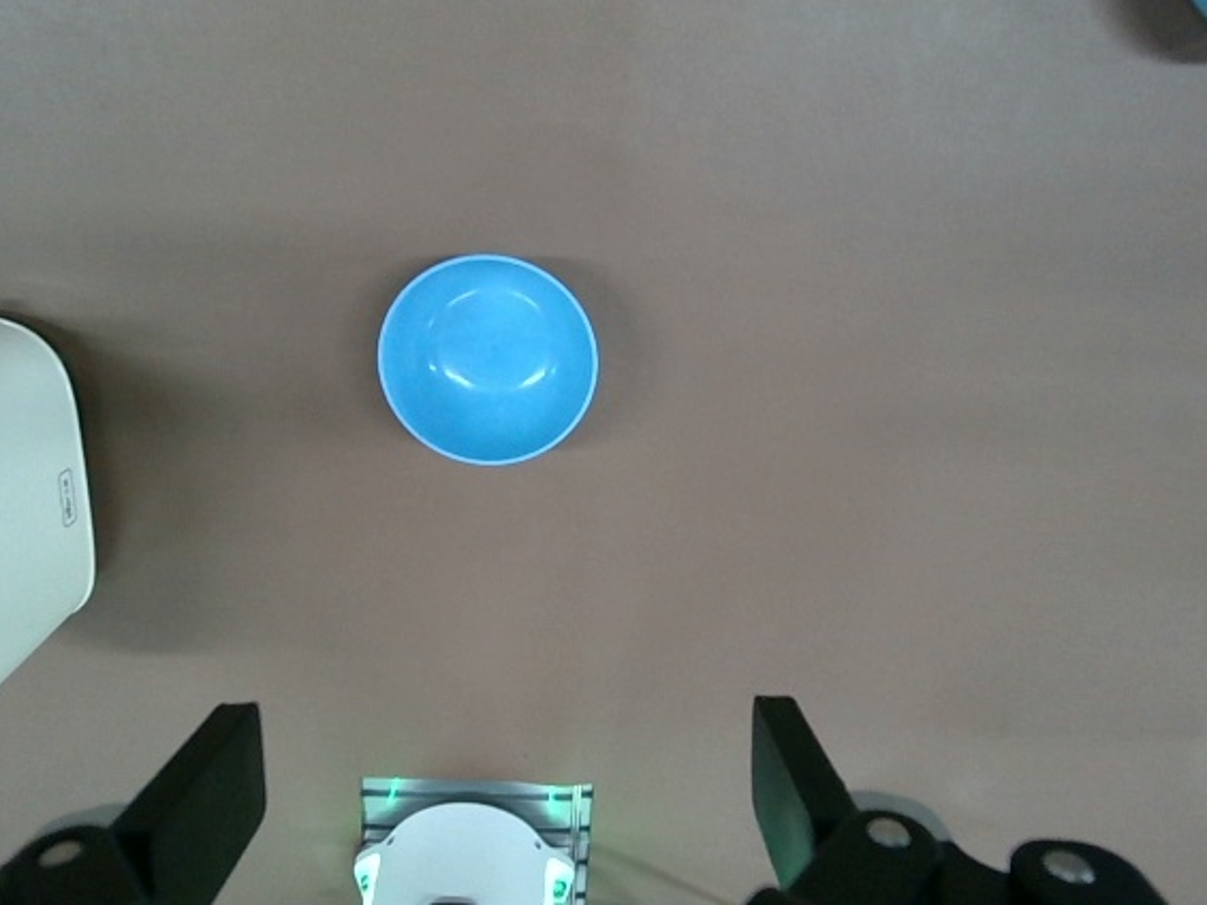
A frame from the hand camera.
Q: Check whether the width of the blue bowl near (488, 361) is under 70 mm. Reply YES or NO.
A: NO
Q: What's the camera depth reading for the blue bowl near (488, 361) in millimeters?
A: roughly 546 mm
